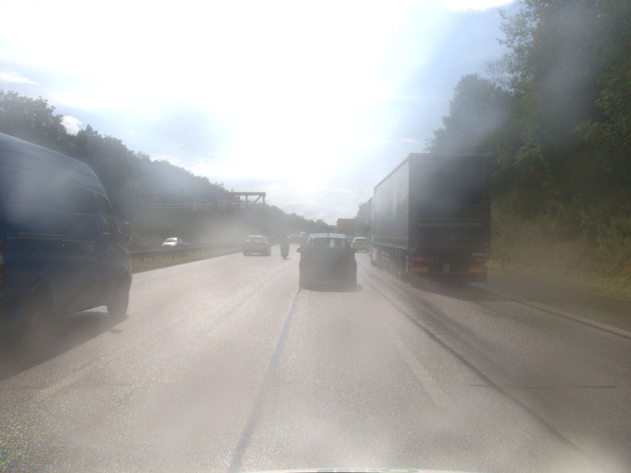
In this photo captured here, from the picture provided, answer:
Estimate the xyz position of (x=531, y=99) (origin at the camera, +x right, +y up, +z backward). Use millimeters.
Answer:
(12347, 7497, -36073)

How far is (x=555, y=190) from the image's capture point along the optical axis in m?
41.1

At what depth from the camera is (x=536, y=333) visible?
32.9 feet

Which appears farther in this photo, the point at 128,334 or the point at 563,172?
the point at 563,172

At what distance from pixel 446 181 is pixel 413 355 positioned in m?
11.9

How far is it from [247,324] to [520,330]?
14.9ft

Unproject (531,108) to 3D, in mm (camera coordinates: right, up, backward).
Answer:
(12537, 7068, -36615)

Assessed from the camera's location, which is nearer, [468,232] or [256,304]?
[256,304]

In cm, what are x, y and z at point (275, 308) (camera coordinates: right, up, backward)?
(-84, -143, -1333)

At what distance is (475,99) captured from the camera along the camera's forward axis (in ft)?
168

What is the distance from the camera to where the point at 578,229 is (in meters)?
32.5

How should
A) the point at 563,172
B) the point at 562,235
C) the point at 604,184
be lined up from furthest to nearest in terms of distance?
the point at 563,172 → the point at 604,184 → the point at 562,235

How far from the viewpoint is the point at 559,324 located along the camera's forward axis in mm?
11133

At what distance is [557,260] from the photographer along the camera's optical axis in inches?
1195

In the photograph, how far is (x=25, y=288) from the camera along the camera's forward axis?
7.82 m

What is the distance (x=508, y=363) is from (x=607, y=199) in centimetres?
2681

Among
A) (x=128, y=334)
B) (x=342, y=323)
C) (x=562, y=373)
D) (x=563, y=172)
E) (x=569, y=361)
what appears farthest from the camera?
(x=563, y=172)

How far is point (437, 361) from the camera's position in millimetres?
7869

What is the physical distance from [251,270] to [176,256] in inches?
434

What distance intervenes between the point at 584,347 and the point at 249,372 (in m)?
4.77

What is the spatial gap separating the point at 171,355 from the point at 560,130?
3838cm

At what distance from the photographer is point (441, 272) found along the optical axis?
1930cm
